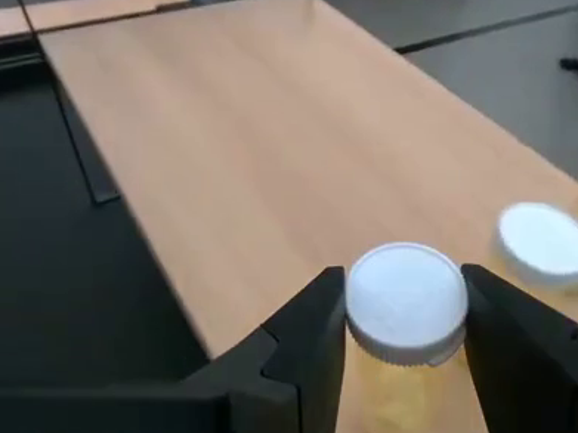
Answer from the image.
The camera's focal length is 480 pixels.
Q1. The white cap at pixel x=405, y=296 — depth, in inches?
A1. The depth is 3.9 inches.

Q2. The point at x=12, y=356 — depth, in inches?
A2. The depth is 12.9 inches.

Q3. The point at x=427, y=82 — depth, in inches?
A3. The depth is 11.4 inches.

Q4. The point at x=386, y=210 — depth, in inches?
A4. The depth is 8.4 inches.

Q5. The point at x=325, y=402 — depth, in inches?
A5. The depth is 3.0 inches.

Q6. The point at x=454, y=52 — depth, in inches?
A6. The depth is 93.8 inches.

